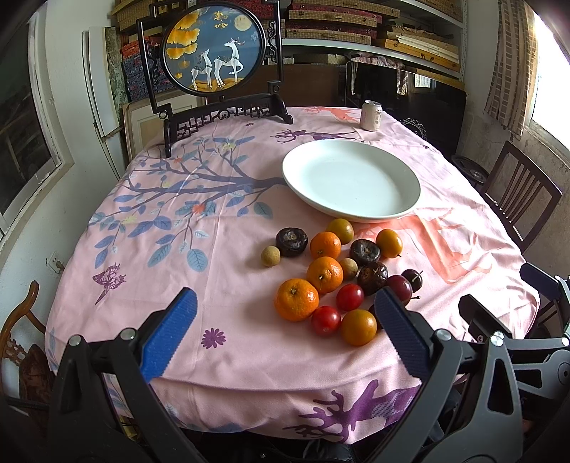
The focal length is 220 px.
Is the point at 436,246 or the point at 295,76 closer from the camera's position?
the point at 436,246

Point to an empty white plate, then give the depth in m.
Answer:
(351,178), 0.395 m

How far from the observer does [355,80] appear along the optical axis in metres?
1.046

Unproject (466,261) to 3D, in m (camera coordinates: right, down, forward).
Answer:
(0.287, 0.056, 0.255)

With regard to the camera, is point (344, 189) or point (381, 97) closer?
point (344, 189)

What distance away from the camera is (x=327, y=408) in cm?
14.4

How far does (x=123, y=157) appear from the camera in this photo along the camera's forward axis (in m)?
1.224

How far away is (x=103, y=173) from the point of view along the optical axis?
1057mm

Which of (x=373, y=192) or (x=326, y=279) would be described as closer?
(x=326, y=279)

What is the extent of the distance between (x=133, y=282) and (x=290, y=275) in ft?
0.720

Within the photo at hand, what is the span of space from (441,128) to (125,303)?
1836 millimetres

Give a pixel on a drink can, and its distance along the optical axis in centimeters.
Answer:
(371, 115), 56.2 centimeters

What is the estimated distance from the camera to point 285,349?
0.633ft

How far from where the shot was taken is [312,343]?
19.7 centimetres

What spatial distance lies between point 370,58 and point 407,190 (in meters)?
1.278

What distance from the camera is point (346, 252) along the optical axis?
0.919ft

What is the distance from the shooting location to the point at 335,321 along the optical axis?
0.193m

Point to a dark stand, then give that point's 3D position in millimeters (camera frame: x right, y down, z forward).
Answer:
(213, 50), at (-195, -483, 434)

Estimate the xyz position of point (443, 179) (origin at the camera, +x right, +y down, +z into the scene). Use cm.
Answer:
(36.8, -10.7, 40.3)

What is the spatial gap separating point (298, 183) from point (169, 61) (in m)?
0.483
